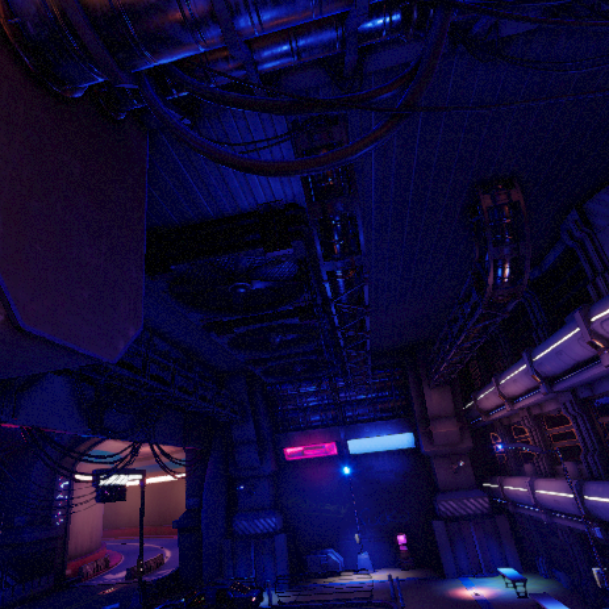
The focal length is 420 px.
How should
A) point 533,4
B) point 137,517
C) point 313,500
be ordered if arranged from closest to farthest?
1. point 533,4
2. point 313,500
3. point 137,517

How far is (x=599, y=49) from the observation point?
335 inches

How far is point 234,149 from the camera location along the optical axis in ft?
30.8

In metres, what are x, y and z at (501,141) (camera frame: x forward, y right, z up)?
(10.62, 4.79, 4.04)

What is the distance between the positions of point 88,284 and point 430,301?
700 inches

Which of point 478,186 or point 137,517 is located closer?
point 478,186

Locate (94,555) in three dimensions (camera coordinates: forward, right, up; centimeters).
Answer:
(4022, -2041, -2407)

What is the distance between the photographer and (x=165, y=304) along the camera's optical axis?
1681 cm

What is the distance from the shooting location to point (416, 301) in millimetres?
20467

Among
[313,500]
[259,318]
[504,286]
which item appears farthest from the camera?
[313,500]

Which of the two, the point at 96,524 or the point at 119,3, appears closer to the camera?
the point at 119,3

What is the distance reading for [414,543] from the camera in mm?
28933

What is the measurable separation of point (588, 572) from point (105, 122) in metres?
23.5

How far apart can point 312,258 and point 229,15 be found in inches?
344

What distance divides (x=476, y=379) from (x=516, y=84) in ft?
79.5

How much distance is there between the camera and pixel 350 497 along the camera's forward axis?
30.3m

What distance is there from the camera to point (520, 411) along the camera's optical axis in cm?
2200

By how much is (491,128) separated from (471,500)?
2325 cm

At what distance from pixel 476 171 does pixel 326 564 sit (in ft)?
83.7

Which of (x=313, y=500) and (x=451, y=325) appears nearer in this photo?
(x=451, y=325)

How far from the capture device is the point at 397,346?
27.7 m

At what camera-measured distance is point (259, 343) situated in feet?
69.7

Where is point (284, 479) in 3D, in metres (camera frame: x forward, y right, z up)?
(31.27, -1.59, -12.58)
